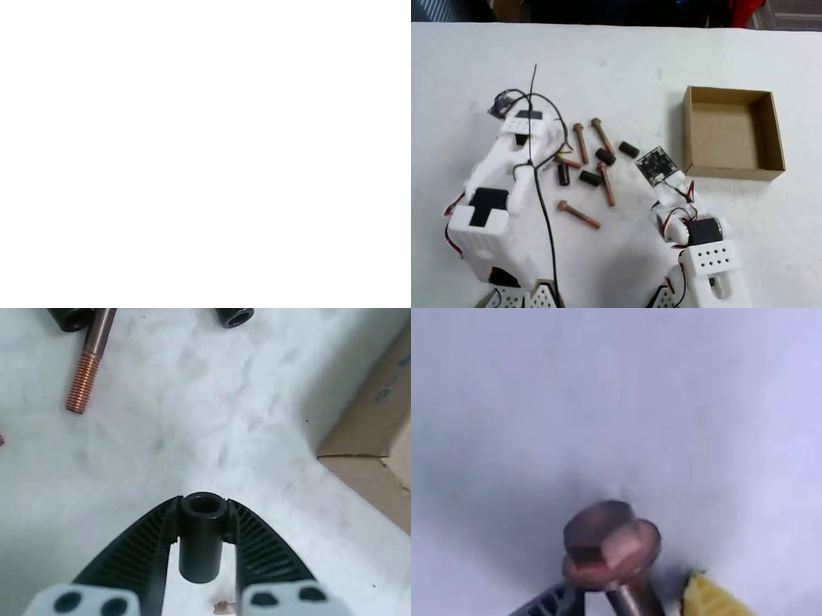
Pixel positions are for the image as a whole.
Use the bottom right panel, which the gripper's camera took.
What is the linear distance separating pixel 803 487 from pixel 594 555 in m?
0.05

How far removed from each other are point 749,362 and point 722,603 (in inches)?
1.91

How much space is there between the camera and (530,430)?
10.9cm

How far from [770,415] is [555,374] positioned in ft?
0.15

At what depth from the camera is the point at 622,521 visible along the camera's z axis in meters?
0.10

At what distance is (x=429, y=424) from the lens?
108 millimetres

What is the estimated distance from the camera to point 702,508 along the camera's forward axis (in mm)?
116

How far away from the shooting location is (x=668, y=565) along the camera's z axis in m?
0.12

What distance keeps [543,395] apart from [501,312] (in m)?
0.02

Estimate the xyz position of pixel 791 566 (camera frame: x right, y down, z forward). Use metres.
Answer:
(0.040, 0.024, 0.122)

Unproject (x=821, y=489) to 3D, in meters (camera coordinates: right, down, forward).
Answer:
(0.045, 0.006, 0.117)

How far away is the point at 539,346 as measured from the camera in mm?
105

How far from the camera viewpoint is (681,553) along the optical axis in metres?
0.12

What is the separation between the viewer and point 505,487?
0.369 feet
